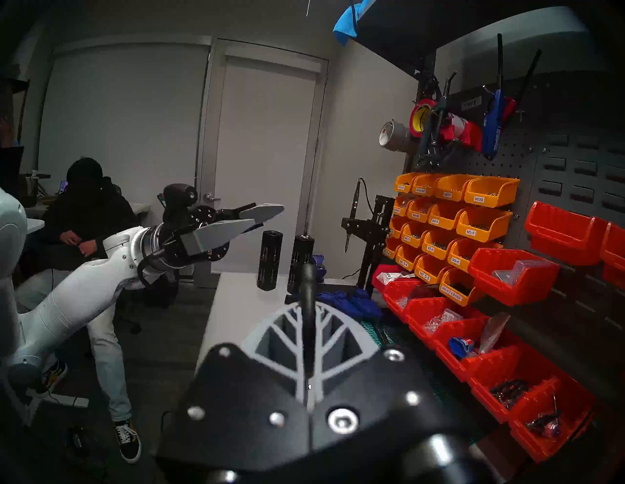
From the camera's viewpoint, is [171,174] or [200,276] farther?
[200,276]

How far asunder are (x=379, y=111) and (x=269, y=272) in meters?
1.15

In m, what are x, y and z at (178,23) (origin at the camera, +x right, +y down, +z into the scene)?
(-1.193, -1.985, 1.734)

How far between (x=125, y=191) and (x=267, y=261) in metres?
2.09

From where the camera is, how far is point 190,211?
0.30 m

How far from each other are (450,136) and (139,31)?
2.79 metres

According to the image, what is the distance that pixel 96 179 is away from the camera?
1.29m

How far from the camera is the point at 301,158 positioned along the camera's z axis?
2.32 metres

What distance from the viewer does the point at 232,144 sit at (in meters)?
2.15

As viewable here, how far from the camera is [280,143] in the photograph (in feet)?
7.35

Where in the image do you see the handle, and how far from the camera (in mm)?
(308, 280), 121 mm

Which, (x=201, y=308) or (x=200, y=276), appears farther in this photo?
(x=200, y=276)

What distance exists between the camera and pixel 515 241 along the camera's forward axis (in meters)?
0.47

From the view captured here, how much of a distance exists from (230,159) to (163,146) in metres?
0.62

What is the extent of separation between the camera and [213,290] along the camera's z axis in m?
2.50

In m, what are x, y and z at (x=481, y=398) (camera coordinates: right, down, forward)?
(0.279, 0.256, 0.319)

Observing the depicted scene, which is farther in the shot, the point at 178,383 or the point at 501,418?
the point at 178,383

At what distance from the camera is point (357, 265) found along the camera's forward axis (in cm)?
145.2
